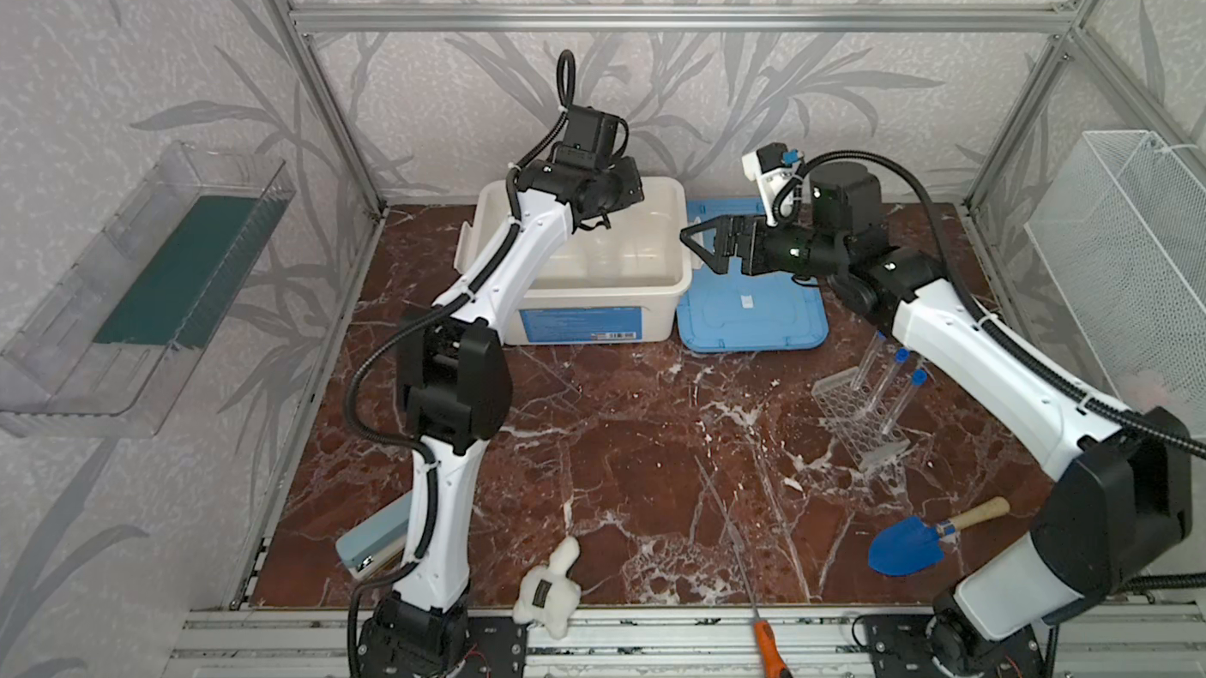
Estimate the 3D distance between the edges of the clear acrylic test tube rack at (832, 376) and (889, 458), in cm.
13.7
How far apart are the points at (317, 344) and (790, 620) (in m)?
0.857
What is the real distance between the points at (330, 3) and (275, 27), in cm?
8.8
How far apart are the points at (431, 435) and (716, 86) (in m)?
0.747
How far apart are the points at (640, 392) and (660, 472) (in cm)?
12.8
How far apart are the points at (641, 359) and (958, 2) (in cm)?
74.4
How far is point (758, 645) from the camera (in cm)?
75.7
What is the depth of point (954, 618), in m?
0.666
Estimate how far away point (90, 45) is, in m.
0.650
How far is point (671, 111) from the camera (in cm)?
112.7
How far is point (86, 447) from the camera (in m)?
0.649
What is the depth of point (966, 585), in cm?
64.1
